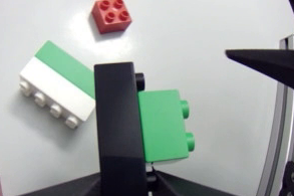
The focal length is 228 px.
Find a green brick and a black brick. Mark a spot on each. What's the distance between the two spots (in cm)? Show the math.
Green brick: pixel (165, 128), depth: about 10.9 cm
Black brick: pixel (118, 123), depth: about 11.0 cm
Difference in the image plane: about 2.3 cm
Depth difference = 11.0 - 10.9 = 0.1 cm
Straight-line distance = sqrt(difference in the image plane^2 + depth difference^2) = sqrt(2.3^2 + 0.1^2) = 2.3 cm
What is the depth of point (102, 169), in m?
0.106
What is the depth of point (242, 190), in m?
0.259
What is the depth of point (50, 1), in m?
0.211
